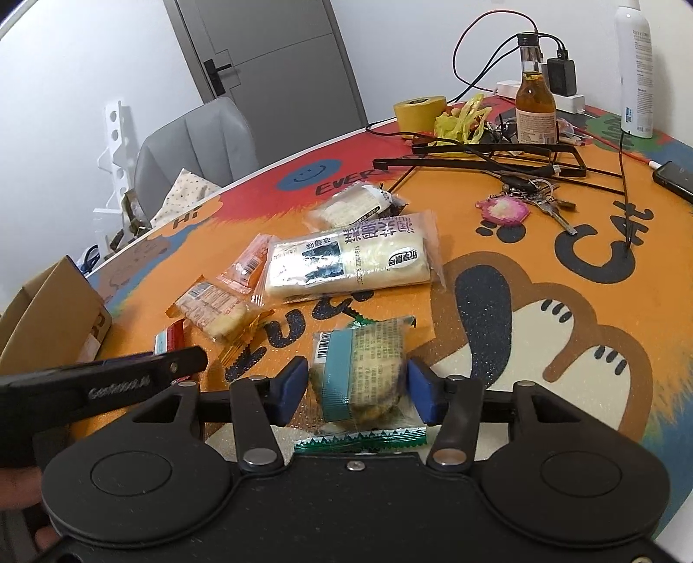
Input: Please report the distance between the lens and the spot at pixel (99, 126). In cm, please.
Output: Approx. 130.4 cm.
Input: Estimate the camera's range to the spot at pixel (95, 185). In cm, please.
Output: Approx. 147.9 cm.
Input: Estimate the camera's range to the spot at pixel (247, 358). In cm, please.
Output: Approx. 21.3 cm.
Input: The spot at pixel (394, 357) nearer to the lens than the spot at pixel (531, 213)? (yes/no)
Output: Yes.
Input: Which is more close to camera, the spot at pixel (440, 403) or the spot at pixel (261, 245)?
Output: The spot at pixel (440, 403).
Input: Distance between the spot at pixel (531, 213) and the spot at pixel (95, 185) please
In cm, please.
Output: Approx. 224.7 cm.
Input: If you measured straight from the spot at pixel (394, 357) to the spot at pixel (261, 245) with a ruler, what would you get in cm?
Output: Approx. 17.7 cm.
